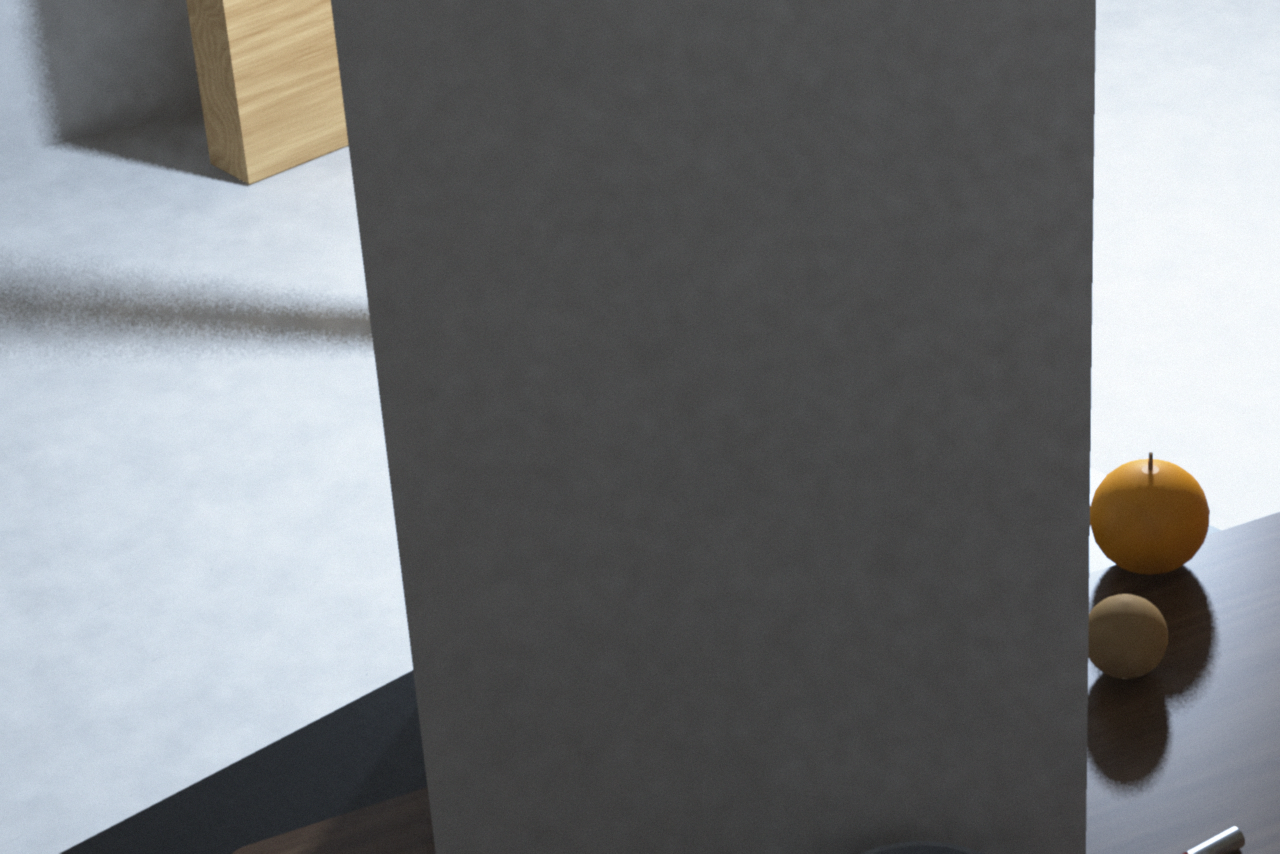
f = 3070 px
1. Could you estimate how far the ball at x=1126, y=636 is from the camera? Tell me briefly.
5.0 ft, roughly.
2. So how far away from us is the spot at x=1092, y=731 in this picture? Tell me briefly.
5.0 ft or so.
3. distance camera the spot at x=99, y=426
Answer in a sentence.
The spot at x=99, y=426 sits about 10.4 ft away.
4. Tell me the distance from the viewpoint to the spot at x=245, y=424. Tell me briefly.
Close to 10.3 ft.
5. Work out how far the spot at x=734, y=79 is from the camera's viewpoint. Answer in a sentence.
The depth is 3.7 ft.
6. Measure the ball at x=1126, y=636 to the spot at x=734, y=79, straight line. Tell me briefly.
Best guess: 1.7 ft.
